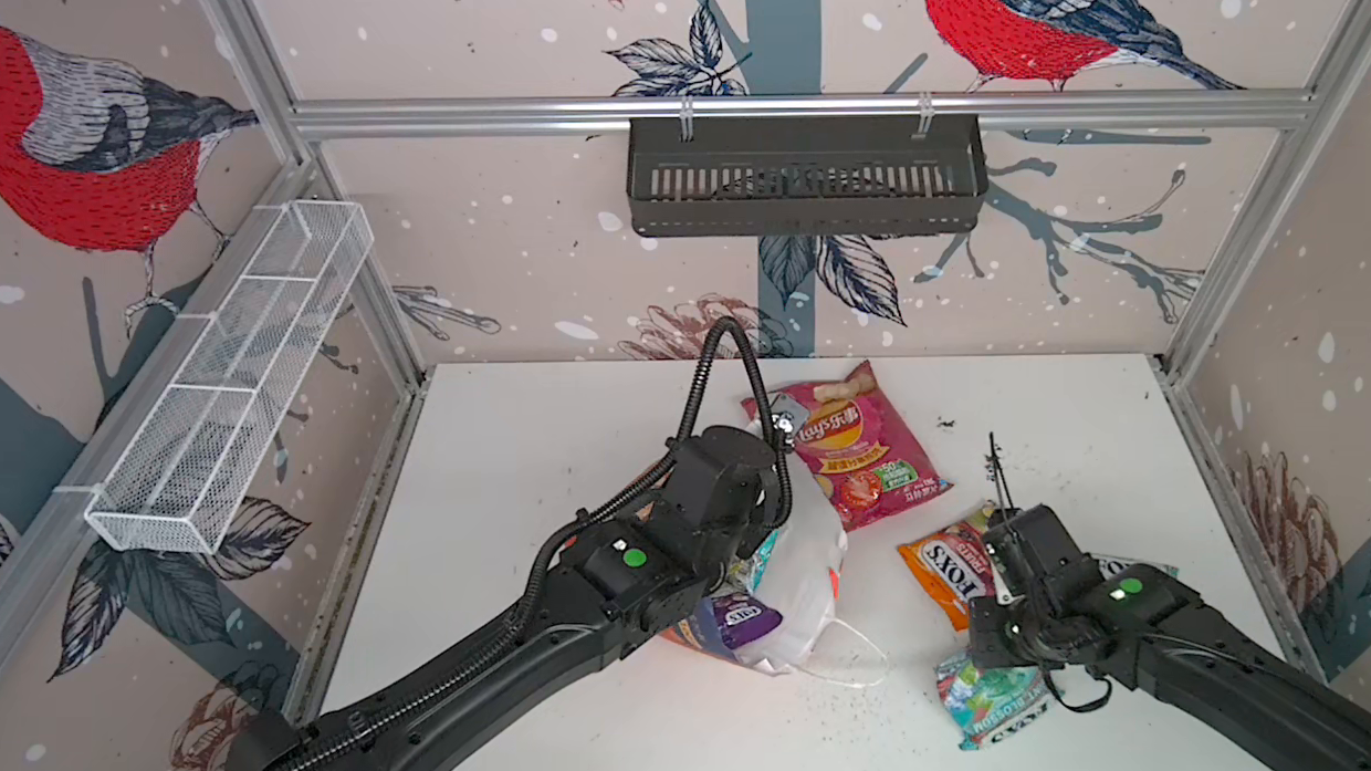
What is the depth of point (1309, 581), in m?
0.982
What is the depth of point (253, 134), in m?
0.919
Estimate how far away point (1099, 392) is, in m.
1.198
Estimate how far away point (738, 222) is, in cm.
93.0
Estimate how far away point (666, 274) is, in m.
1.157
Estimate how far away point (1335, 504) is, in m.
0.940
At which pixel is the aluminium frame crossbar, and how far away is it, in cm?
(305, 120), 94.2 cm
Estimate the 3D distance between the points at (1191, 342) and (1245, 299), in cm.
10.9
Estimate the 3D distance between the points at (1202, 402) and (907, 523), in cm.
56.0
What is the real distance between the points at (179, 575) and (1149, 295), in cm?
126.7
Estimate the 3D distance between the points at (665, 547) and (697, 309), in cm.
67.6
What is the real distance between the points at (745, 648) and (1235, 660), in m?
0.469
